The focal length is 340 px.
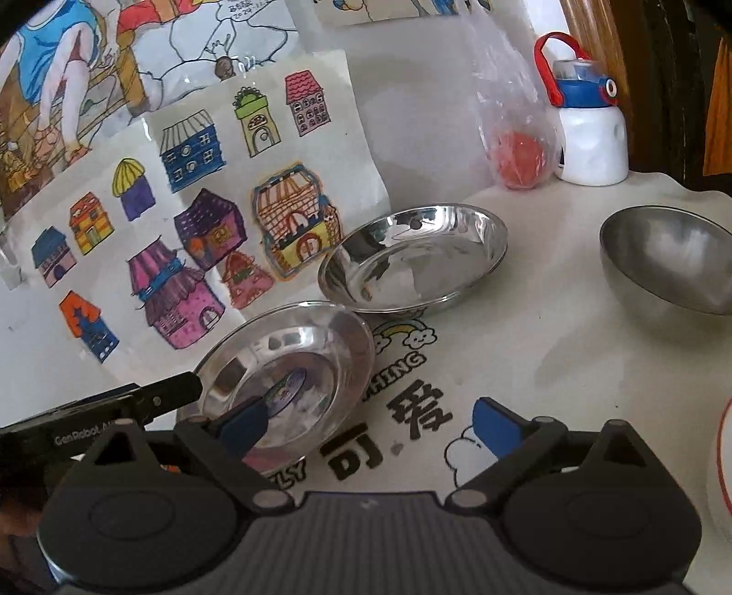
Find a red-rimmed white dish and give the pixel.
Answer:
(722, 462)

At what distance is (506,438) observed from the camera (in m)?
0.099

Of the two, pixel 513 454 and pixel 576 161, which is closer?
pixel 513 454

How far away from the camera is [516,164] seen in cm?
33.9

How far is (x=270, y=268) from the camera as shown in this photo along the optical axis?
326 mm

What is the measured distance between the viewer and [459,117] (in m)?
0.350

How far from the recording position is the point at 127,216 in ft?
0.783

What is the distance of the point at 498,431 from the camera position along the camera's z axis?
10.4cm

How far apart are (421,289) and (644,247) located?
0.610 ft

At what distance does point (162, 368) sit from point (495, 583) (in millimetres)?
368

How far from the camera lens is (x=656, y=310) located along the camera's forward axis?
145 millimetres

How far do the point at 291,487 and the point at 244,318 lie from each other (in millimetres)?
204

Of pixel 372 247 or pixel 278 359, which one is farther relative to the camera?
pixel 372 247

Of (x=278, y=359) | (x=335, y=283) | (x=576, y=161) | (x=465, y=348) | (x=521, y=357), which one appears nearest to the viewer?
(x=521, y=357)

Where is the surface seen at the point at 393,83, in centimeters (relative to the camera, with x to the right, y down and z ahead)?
(2.5, -25.2, 30.1)

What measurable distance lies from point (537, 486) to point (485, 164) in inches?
16.76

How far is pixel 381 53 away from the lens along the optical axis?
277 millimetres

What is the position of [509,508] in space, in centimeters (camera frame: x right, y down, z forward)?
(2.5, 3.4, 5.0)
